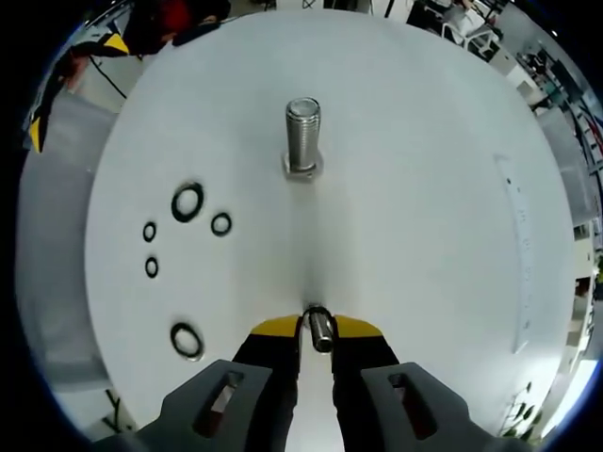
(1) need distance the spot at pixel <272, 314> to the big bolt at <301, 137>
Solution: It comes to 4.8 inches.
(2) Tell me if the big bolt at <301, 137> is beyond 10 inches from the camera. True or false?
Solution: False.
(3) What distance is the spot at pixel <363, 204> from the camera at?
Solution: I'd estimate 6.0 inches.
(4) What's the depth of the spot at pixel <145, 274> in this frame?
Solution: About 5.3 inches.
(5) What is the distance between the camera and the spot at pixel <446, 326>?
Solution: Roughly 5.3 inches.
(6) Report the point-to-point distance between the spot at pixel <145, 274> and the spot at pixel <425, 249>.
Solution: Just about 9.8 inches.
